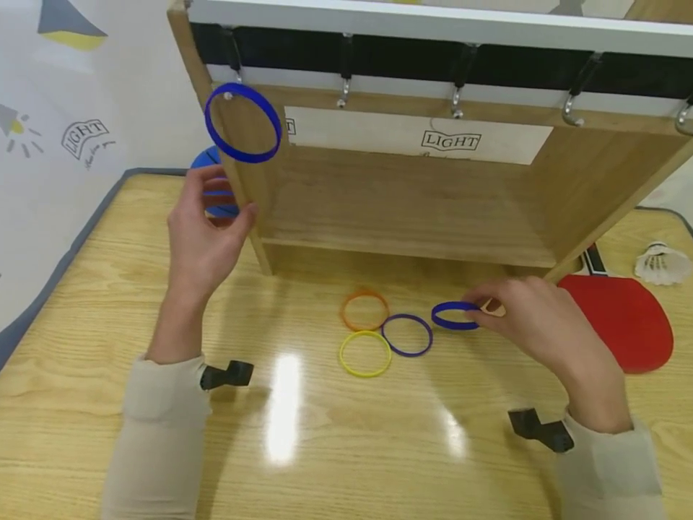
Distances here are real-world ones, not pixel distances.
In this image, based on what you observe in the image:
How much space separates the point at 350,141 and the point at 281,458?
0.51 m

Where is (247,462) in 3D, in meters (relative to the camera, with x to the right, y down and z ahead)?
(-0.110, 0.250, 0.404)

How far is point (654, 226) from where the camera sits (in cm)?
61.3

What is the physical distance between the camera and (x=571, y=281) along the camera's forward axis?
51.1 centimetres

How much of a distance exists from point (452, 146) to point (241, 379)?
1.580 ft

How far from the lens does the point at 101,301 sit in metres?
0.51

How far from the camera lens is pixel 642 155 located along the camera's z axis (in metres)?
0.33

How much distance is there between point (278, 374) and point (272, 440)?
81 mm

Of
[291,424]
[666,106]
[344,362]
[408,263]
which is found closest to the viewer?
[666,106]

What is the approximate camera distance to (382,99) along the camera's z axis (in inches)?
10.83

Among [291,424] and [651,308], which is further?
[651,308]

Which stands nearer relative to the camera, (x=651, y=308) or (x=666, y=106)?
(x=666, y=106)

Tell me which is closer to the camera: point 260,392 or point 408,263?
point 260,392

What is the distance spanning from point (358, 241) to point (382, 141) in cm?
23.1

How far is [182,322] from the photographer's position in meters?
0.33

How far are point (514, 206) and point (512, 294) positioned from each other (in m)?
0.20

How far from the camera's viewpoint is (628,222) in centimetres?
61.6

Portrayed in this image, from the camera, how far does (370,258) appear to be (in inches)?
22.28

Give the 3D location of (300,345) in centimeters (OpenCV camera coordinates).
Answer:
(-6.0, 12.5, 47.8)

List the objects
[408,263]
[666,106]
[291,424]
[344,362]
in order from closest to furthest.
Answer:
[666,106], [291,424], [344,362], [408,263]

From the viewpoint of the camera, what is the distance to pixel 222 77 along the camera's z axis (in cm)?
27.2

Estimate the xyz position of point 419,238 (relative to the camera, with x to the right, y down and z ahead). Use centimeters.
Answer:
(9.4, -3.1, 46.3)

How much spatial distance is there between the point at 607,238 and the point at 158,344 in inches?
26.09
